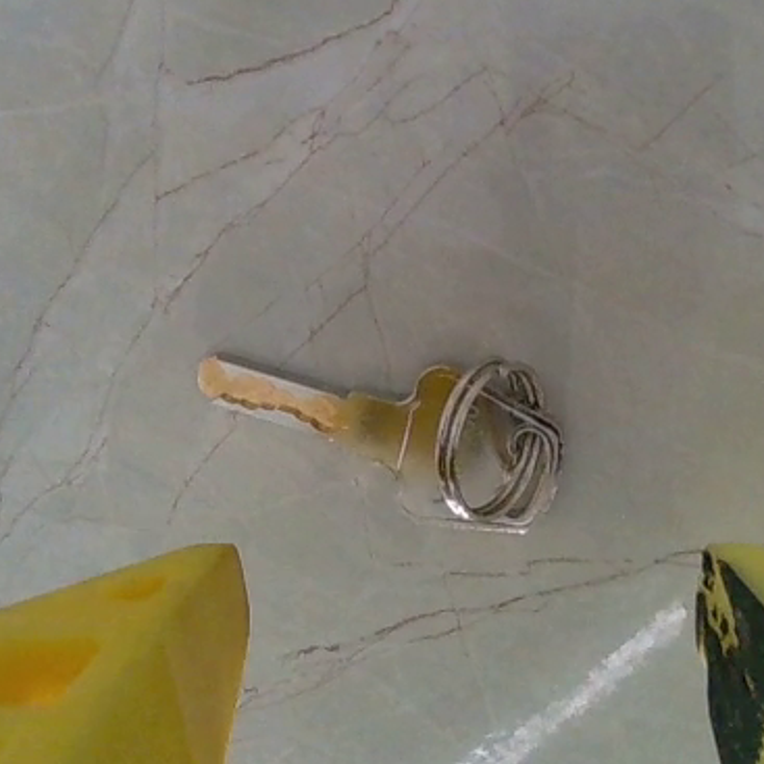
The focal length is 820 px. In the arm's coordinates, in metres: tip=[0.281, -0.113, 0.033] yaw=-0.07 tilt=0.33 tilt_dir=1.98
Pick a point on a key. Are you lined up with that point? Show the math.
Key: pixel (373, 417)
Spot straight below the gripper: (493, 502)
Error right in the picture ≈ -0.017 m
Error up in the picture ≈ 0.013 m
Picture right, in the arm's axes = (cos(yaw), sin(yaw)) = (cos(-0.07), sin(-0.07)) = (0.998, -0.070)
Picture up, in the arm's axes = (-sin(yaw), cos(yaw)) = (0.070, 0.998)
Move = error right · picture right + error up · picture up = -0.017 · (0.998, -0.070) + 0.013 · (0.070, 0.998) = (-0.016, 0.014) m
Target = tip + move = (0.281, -0.113) + (-0.016, 0.014) = (0.265, -0.099) m
Length of the move = √((-0.016)² + 0.014²) = 0.021 m
Lined up (within 0.02 m)? 0.021 ≥ 0.02, so no
